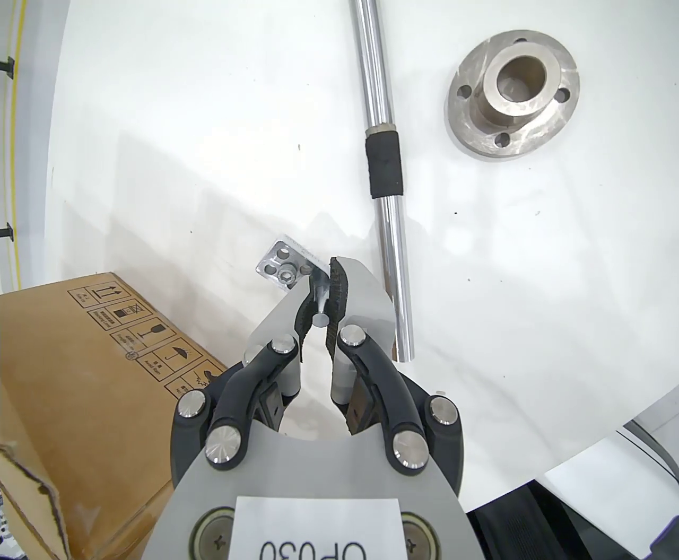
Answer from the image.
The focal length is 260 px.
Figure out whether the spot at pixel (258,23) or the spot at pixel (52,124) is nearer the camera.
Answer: the spot at pixel (258,23)
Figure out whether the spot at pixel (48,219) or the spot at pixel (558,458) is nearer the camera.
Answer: the spot at pixel (558,458)
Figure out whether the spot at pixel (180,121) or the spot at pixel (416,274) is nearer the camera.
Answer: the spot at pixel (416,274)
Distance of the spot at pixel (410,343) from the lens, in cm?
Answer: 15.7 cm
